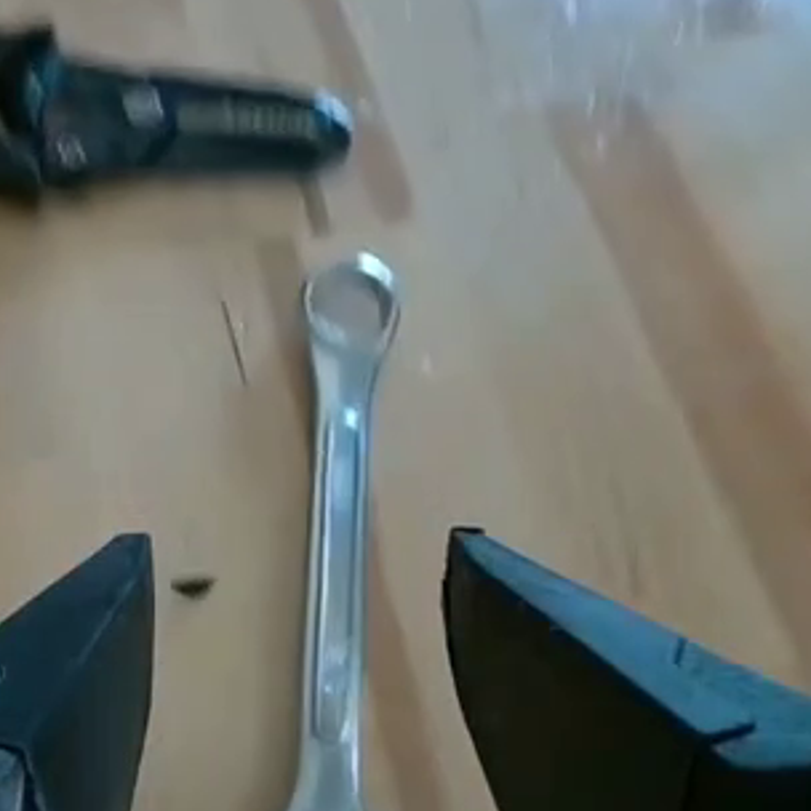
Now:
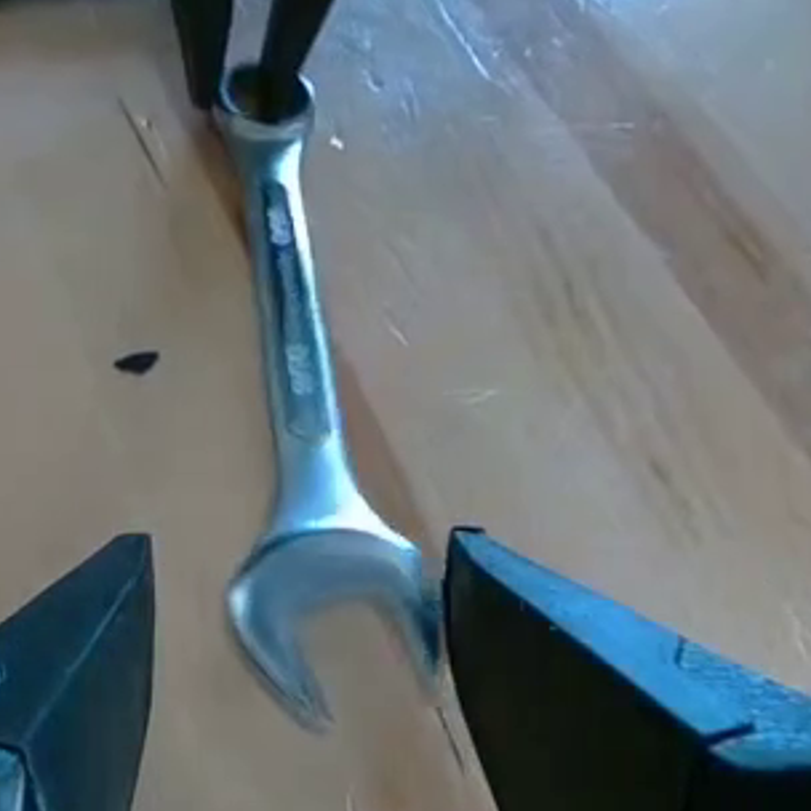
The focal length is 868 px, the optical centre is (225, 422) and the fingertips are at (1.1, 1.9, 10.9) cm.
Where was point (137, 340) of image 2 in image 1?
[197, 561]
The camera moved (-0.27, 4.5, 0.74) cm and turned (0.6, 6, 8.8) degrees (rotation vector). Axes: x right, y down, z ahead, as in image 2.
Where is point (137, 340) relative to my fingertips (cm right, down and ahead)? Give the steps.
Same point in image 1: (197, 561)
Lens distortion: small
Corrected for the turn = (197, 561) rotated by (-0.6, -6, -8.8) degrees = (128, 581)
Shift in y = 581 - 340 = 241 px
Pixels from centre = 581 - 422 = 159 px
Depth = (focal length · move down - pixels from centre · move ahead) / shift = (868 · 4.5 - 159 · 0.74) / 241 = (3906 - 117.66) / 241 = 3788.34 / 241 = 15.7 cm
Right of the camera = (x - centre x) · depth / focal length = (137 - 225) · 15.7 / 868 = -1.6 cm
Down from the camera = (y - centre y) · depth / focal length = (340 - 422) · 15.7 / 868 = -1.5 cm
From the fingertips = (right, down, depth) - fingertips = (-1.6, -1.5, 15.7) - (1.1, 1.9, 10.9) = (-2.7, -3.4, 4.8) cm
Between the fingers? no
